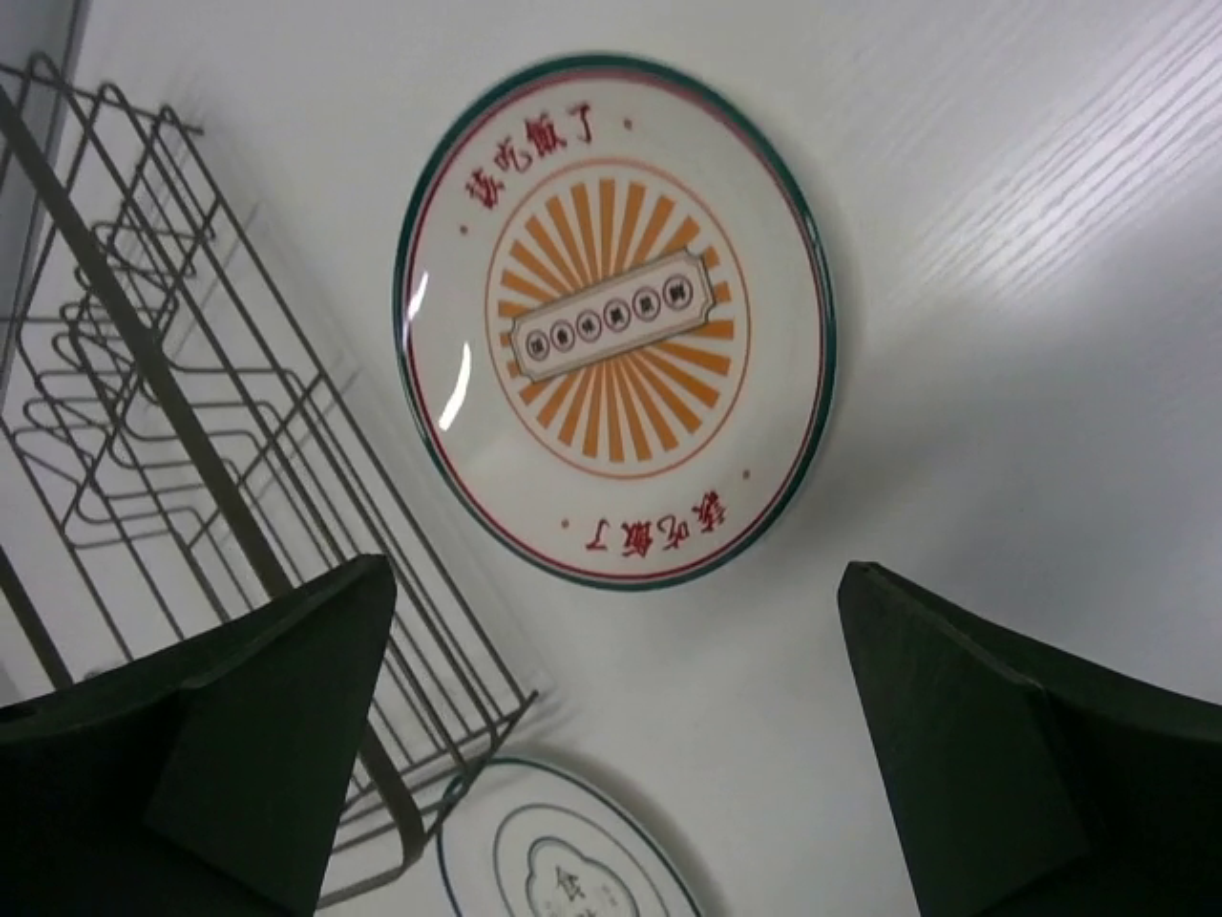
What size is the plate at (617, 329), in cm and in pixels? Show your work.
True size ≈ 20.5 cm
Opposite edges: (587, 55), (640, 588)
Size in pixels = √((640 - 587)² + (588 - 55)²) = 536 px
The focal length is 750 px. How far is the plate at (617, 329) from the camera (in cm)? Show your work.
Distance = focal length · true size / size in pixels = 750 · 20.5 / 536 = 28.7 cm
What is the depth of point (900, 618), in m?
0.117
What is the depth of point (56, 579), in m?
0.678
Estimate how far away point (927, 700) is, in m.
0.107
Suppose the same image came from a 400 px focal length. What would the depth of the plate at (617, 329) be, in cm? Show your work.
Distance = focal length · true size / size in pixels = 400 · 20.5 / 536 = 15.3 cm
